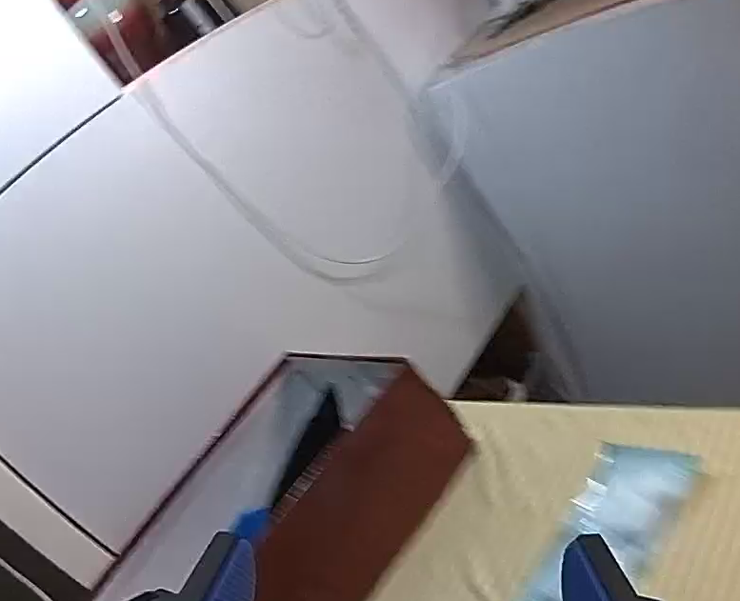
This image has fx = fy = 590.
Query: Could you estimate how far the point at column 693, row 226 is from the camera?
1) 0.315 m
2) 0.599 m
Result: 2
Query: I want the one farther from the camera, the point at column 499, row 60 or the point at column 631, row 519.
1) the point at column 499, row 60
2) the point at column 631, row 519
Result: 1
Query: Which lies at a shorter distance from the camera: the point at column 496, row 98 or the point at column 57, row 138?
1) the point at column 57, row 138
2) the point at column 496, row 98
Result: 1
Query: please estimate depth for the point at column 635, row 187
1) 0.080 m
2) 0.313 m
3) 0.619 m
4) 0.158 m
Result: 3
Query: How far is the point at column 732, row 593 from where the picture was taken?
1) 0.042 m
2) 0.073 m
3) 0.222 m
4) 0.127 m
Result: 3
